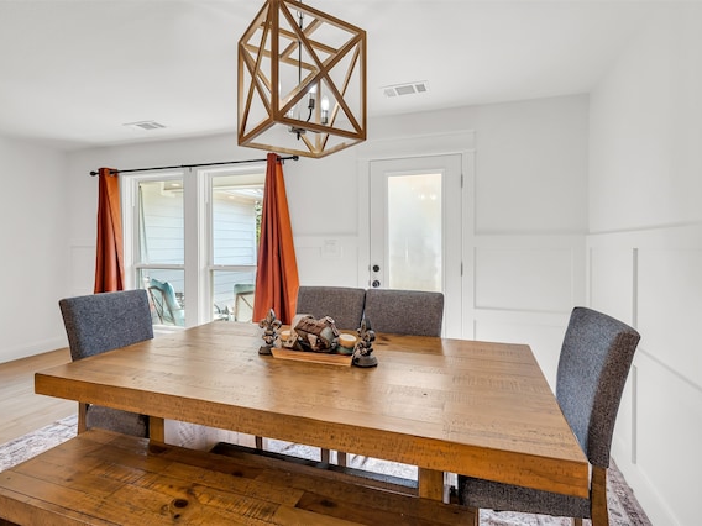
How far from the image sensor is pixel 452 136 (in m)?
3.18

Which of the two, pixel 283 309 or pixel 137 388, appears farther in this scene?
pixel 283 309

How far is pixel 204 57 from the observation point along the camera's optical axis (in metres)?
2.40

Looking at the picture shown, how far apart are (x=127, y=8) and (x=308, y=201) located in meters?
2.00

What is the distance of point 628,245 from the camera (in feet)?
6.79

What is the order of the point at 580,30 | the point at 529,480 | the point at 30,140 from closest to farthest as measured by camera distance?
the point at 529,480, the point at 580,30, the point at 30,140

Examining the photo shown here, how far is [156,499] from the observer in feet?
3.82

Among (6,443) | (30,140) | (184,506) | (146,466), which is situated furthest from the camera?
(30,140)

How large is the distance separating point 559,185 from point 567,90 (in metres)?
0.69

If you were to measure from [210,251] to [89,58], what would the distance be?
2.14 m

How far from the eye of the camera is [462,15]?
1.92 metres

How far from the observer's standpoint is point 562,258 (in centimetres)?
290

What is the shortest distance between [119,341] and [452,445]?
6.29 ft

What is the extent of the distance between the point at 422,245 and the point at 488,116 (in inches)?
46.4

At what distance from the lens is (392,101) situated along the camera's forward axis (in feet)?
9.98

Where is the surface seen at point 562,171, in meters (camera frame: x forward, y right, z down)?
(2.90, 1.64, -0.71)

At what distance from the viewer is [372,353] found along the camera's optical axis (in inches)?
63.3

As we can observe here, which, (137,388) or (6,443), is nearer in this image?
(137,388)

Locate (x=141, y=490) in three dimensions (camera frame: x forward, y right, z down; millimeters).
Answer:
(1213, -654, 713)

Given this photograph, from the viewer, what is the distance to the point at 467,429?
101 centimetres

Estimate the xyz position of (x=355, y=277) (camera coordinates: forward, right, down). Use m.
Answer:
(3.50, 0.04, 0.13)

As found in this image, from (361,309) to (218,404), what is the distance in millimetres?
1192

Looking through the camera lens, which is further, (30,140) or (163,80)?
(30,140)
